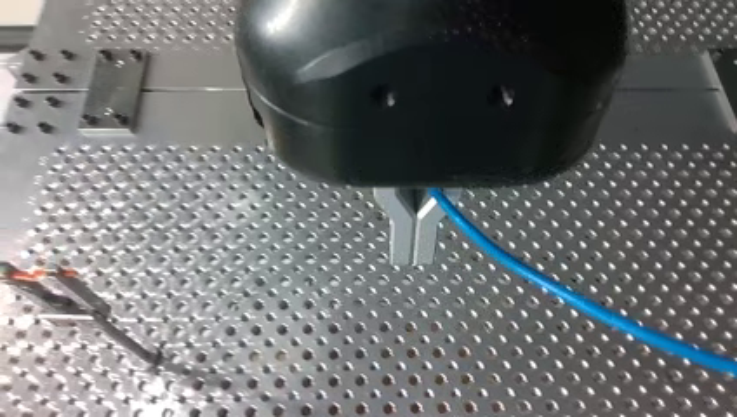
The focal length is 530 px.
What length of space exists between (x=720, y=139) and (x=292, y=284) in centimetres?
42.4

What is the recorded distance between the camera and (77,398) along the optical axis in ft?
1.271

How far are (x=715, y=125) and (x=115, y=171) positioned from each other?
0.566 metres

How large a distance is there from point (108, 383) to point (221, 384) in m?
0.083

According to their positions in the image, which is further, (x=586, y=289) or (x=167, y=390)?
(x=586, y=289)

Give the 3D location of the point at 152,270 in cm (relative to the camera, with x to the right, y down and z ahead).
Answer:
(-18.2, 3.7, 43.4)

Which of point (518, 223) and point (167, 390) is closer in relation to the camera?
point (167, 390)

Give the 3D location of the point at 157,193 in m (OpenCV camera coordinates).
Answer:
(-0.191, -0.027, 0.466)

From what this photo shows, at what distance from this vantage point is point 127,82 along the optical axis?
1.695 feet

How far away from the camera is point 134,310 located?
0.423 meters

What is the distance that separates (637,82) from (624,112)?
43 mm

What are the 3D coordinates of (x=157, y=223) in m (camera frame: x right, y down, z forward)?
(-0.186, -0.001, 0.453)

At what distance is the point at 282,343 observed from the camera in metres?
0.408

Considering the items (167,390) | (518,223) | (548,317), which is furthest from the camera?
(518,223)

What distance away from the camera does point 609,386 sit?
1.306ft

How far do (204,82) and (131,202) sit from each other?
0.470 feet

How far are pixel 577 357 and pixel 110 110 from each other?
0.465m

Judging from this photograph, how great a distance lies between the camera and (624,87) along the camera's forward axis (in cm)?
53.2

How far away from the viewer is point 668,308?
0.426m

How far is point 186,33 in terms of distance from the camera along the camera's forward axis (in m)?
0.552

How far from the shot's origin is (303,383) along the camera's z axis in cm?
39.8

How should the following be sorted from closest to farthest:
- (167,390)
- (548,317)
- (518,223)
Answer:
(167,390), (548,317), (518,223)
